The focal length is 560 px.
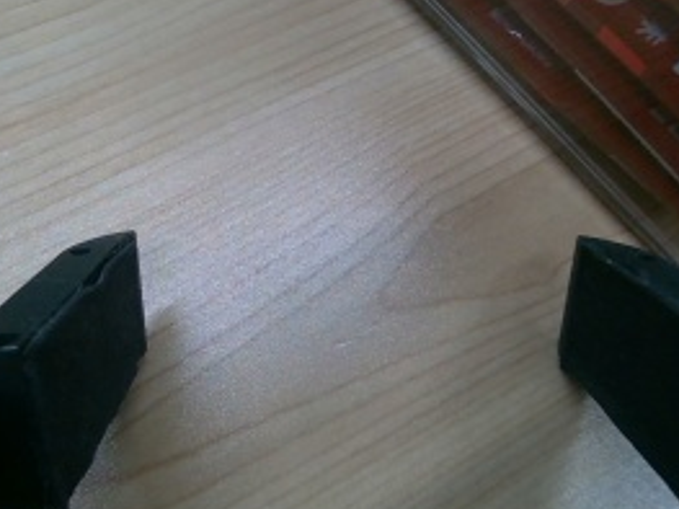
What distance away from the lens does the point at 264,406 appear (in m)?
0.101

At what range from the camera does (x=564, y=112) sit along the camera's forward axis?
0.416 feet

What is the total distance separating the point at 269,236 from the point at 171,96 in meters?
0.044

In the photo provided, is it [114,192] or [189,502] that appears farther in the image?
[114,192]

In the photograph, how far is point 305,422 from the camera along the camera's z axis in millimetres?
101

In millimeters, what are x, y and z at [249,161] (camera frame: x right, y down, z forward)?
(-20, -21, 123)

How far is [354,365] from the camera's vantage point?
0.347ft

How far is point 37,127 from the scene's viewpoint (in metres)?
0.122

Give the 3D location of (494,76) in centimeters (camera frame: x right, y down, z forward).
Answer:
(3.7, -4.3, 13.6)

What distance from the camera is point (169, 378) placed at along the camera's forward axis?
0.102 m

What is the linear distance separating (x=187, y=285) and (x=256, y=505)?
0.139 ft

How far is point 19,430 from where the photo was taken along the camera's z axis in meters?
0.062

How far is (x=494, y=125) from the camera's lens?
13.3cm

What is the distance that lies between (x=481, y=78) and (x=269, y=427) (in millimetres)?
96

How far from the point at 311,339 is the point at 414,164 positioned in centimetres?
4.7

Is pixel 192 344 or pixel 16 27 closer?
pixel 192 344

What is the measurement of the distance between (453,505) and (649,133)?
3.18 inches

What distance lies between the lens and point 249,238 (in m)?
0.115

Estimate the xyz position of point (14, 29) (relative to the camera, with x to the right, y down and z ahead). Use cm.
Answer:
(-8.3, -5.7, 13.5)
